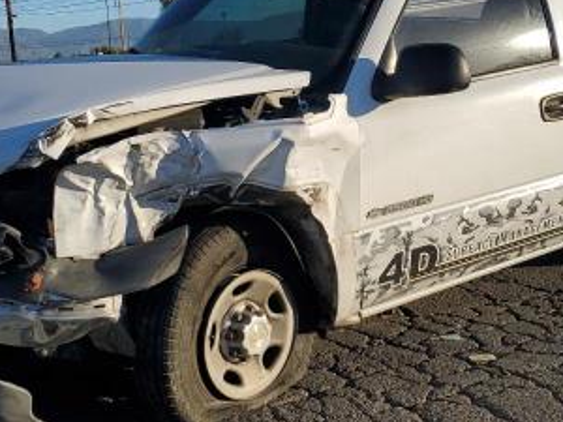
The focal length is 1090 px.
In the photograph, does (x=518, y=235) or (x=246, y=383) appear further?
(x=518, y=235)

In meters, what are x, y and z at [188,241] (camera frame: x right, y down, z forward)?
(-0.33, 0.11, 3.93)

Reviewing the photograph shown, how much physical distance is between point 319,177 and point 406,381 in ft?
3.46

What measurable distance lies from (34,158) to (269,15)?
184 centimetres

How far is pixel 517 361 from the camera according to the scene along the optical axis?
4.80 meters

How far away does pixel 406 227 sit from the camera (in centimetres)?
453

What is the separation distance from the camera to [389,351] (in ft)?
16.5

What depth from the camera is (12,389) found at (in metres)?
3.49

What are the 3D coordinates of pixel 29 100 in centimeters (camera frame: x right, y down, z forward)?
(-91, -40, 397)

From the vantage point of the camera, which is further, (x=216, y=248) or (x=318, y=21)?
(x=318, y=21)

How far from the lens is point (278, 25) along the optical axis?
4.97m

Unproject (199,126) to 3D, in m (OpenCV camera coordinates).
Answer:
(-0.30, -0.32, 4.08)

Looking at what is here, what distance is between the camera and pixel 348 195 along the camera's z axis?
14.1 feet

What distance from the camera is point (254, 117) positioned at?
4.14 m

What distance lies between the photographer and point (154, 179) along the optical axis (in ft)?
12.3

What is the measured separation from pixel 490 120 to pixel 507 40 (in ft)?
1.59

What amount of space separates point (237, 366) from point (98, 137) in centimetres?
104

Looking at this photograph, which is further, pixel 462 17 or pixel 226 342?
pixel 462 17

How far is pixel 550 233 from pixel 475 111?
847 millimetres

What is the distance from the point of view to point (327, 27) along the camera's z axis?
471cm

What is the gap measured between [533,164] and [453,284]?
0.68m
